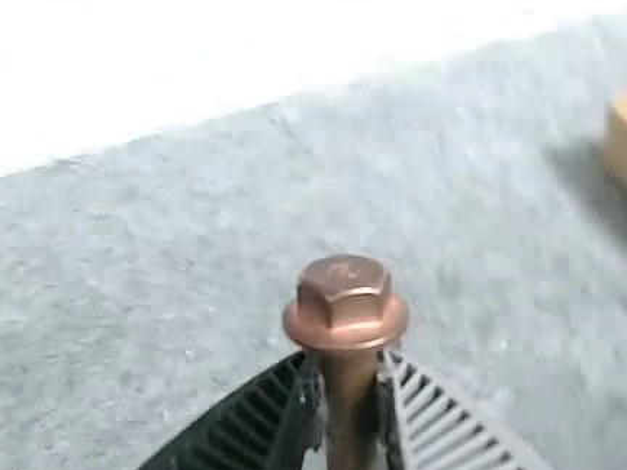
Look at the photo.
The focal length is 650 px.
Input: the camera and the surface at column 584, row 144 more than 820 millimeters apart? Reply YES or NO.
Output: NO.
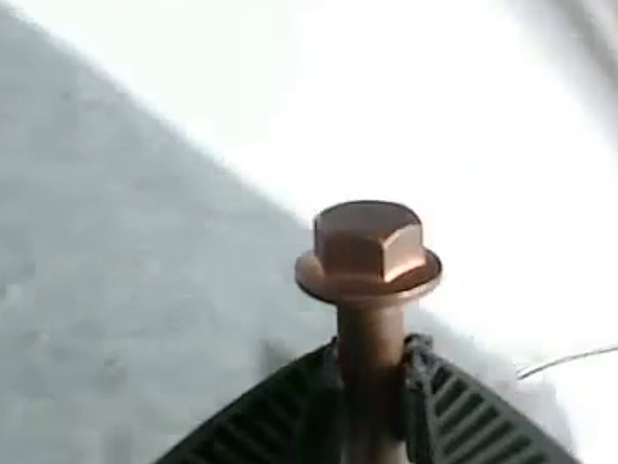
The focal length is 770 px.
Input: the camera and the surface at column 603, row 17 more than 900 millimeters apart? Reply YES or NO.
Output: NO.
